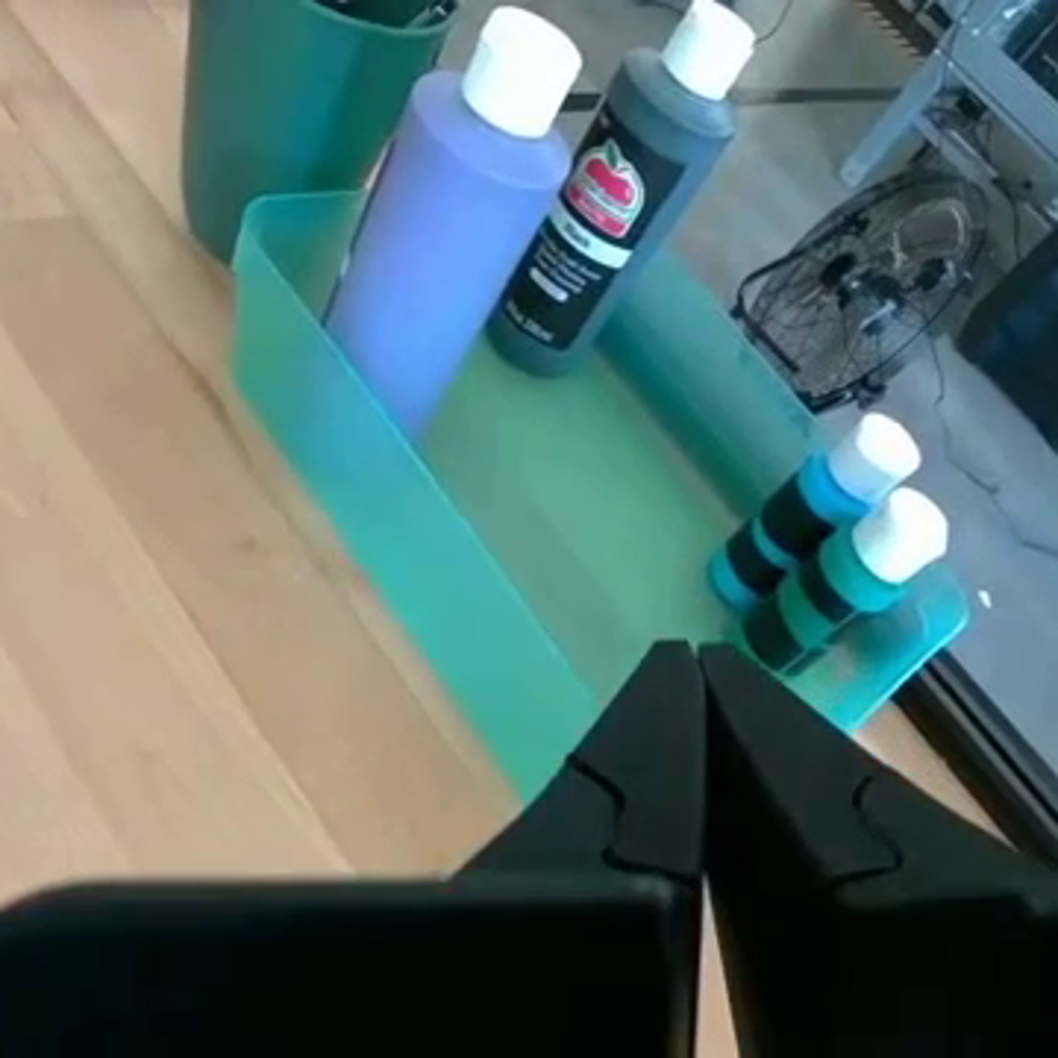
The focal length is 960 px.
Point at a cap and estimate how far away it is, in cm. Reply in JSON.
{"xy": [521, 69], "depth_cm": 25.6}
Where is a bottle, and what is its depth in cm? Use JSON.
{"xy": [477, 166], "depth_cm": 25.9}
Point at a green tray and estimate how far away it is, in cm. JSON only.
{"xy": [536, 530], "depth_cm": 38.0}
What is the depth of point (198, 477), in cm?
32.0
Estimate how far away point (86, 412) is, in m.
0.313
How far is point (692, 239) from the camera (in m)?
2.316
